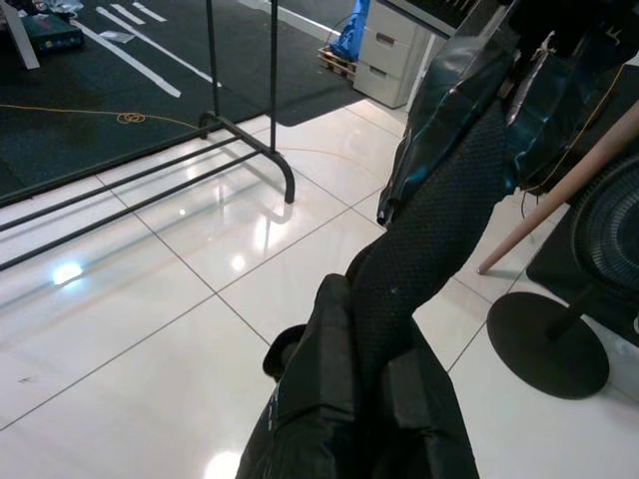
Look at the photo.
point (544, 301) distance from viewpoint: 44.9 inches.
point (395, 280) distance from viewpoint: 2.7 inches.
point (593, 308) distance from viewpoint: 46.1 inches.
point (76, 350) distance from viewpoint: 32.6 inches.
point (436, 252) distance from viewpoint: 2.7 inches.
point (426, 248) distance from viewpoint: 2.7 inches.
